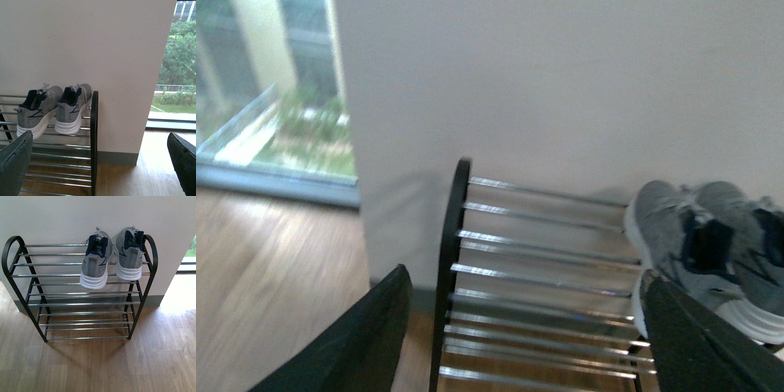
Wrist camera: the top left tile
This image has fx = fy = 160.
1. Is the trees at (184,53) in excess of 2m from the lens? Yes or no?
no
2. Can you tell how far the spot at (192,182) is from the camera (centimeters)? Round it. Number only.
8
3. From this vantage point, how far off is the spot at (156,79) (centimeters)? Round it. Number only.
66
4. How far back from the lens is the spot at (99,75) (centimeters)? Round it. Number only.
66
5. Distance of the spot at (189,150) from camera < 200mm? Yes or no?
yes
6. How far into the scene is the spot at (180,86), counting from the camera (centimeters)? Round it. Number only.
117
